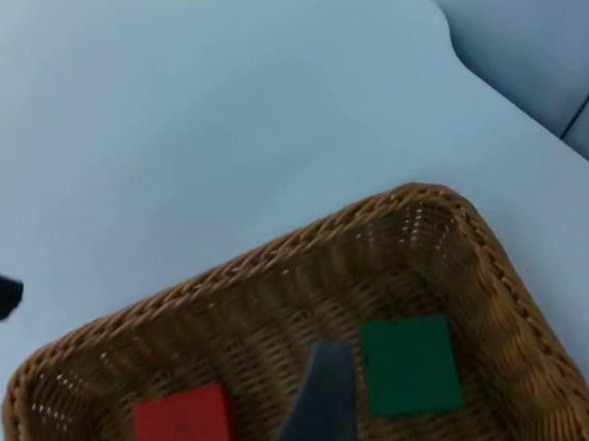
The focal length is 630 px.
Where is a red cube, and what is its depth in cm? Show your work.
Location: (181, 416)
Edge pixels: (135, 412), (227, 412)
Size in the image = 227 - 135 = 92 px
Real size ≈ 5.1 cm
Depth = focal length × real size / size in the image = 630 × 5.1 / 92 = 34.9 cm
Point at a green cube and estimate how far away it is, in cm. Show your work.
Location: (410, 364)
Edge pixels: (405, 318), (417, 413)
Size in the image = √((417 - 405)² + (413 - 318)²) = 96 px
Real size ≈ 5.0 cm
Depth = focal length × real size / size in the image = 630 × 5.0 / 96 = 32.8 cm
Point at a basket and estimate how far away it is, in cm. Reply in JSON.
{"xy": [268, 264], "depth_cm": 37.2}
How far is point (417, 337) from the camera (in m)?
0.352
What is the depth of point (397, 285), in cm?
41.4
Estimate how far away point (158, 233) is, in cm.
45.0
